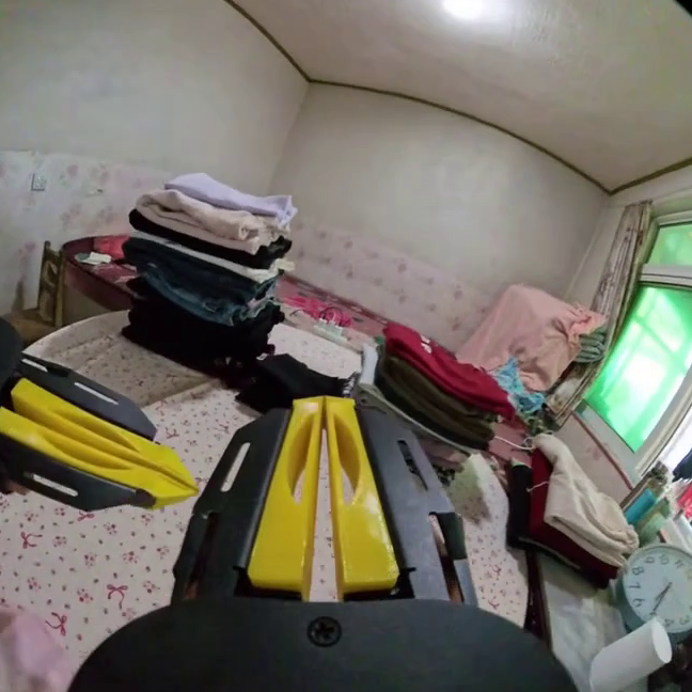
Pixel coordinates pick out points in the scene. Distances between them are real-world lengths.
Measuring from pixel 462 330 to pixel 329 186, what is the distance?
231.6 cm

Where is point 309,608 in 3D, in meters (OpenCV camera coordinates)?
(-0.006, 0.048, 0.041)

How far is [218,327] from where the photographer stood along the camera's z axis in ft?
2.693

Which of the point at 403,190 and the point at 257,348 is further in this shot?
the point at 403,190

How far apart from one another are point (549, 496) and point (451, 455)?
0.310 meters

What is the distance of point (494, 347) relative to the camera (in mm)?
2684

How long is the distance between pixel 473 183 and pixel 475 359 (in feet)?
6.412

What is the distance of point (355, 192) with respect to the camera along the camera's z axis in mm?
3406

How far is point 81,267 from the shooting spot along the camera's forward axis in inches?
61.70

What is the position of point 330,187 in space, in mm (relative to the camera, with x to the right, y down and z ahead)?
(-158, -1950, 3478)

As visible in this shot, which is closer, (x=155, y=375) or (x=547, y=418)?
(x=155, y=375)

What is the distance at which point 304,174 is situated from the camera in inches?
139.42

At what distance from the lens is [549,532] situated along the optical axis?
59.3 cm

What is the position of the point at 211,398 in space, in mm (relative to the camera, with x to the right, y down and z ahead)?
(-365, 135, 756)

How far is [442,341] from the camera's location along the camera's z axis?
3.349m

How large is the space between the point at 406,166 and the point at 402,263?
3.795ft

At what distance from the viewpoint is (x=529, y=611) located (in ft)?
1.573

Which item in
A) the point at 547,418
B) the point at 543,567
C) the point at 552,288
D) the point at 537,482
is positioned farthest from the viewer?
the point at 552,288

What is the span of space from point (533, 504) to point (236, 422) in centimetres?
85.4

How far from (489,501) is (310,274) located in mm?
3321

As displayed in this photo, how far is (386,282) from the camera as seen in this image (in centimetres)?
347.9

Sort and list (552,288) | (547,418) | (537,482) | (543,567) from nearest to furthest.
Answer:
(543,567), (537,482), (547,418), (552,288)

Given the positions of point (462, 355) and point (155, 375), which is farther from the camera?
point (462, 355)
